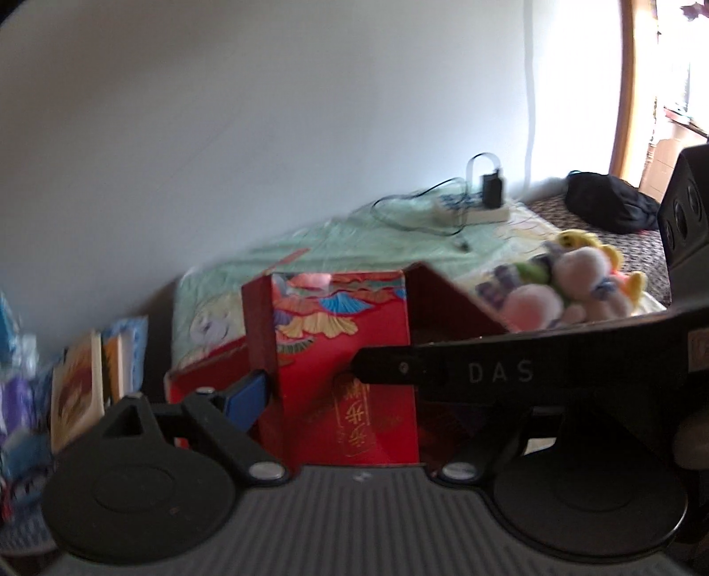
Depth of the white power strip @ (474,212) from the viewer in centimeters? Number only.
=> 63.9
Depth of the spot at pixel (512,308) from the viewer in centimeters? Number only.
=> 35.9
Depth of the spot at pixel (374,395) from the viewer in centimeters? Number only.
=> 15.0
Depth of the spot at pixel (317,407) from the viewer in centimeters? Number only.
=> 13.8
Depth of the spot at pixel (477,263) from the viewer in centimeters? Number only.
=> 55.6
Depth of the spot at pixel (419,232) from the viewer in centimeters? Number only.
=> 65.0
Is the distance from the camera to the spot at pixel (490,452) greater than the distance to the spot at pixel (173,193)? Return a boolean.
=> False
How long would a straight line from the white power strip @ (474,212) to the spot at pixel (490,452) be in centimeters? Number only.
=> 63.9
